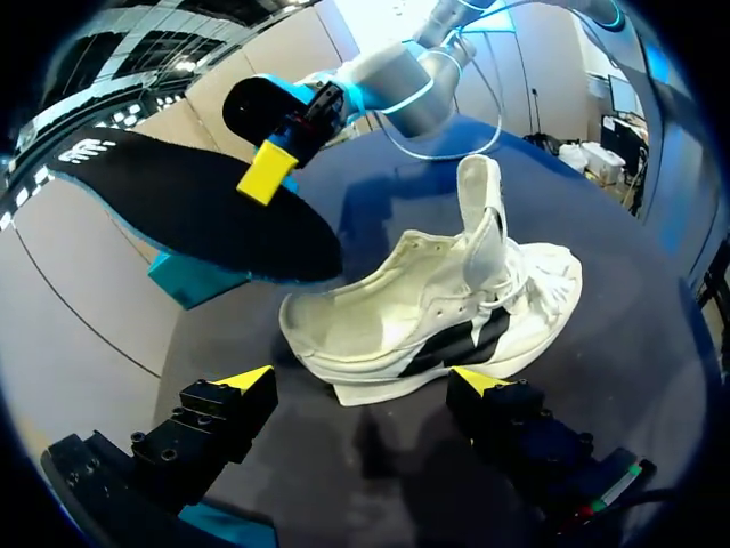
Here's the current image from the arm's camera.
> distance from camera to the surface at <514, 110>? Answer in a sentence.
The depth of the surface at <514, 110> is 148.0 cm.
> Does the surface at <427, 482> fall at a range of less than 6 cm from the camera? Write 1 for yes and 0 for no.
0
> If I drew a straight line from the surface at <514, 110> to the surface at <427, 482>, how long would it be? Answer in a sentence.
The straight-line distance between the surface at <514, 110> and the surface at <427, 482> is 258.0 cm.
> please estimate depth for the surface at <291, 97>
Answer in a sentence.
Along the camera's viewing axis, the surface at <291, 97> is 16.4 cm out.
